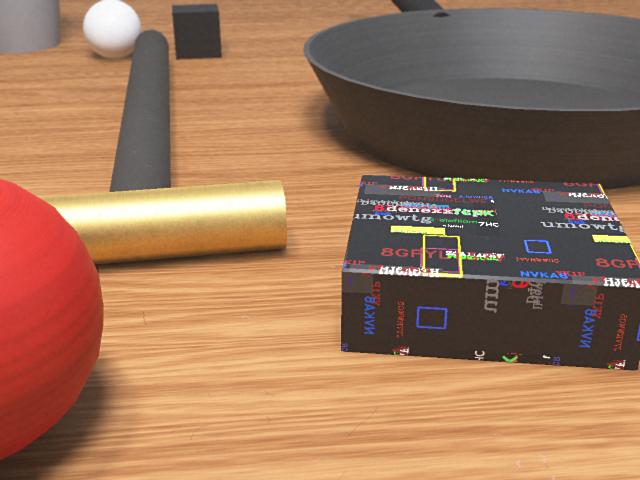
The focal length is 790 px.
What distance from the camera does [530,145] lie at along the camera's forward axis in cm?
33.6

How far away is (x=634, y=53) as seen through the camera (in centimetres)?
48.9

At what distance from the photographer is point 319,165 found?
1.281ft

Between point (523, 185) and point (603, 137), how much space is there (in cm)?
6.5

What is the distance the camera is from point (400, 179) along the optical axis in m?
0.293

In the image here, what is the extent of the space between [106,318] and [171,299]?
0.023 meters

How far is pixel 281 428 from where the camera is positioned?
8.30 inches

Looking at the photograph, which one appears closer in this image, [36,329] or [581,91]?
[36,329]

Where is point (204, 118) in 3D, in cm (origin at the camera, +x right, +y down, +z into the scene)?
(-6.8, -7.2, 46.2)

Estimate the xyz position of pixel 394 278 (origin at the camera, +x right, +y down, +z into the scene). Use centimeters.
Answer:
(2.2, 1.1, 22.9)

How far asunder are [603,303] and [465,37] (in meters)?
0.340

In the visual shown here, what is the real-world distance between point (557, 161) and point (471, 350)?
137mm

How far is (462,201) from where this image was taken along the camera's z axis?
0.900 feet

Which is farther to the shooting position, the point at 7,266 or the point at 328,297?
the point at 328,297

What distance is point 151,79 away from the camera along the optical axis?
44.5cm

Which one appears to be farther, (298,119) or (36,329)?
(298,119)

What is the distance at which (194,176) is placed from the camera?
378mm
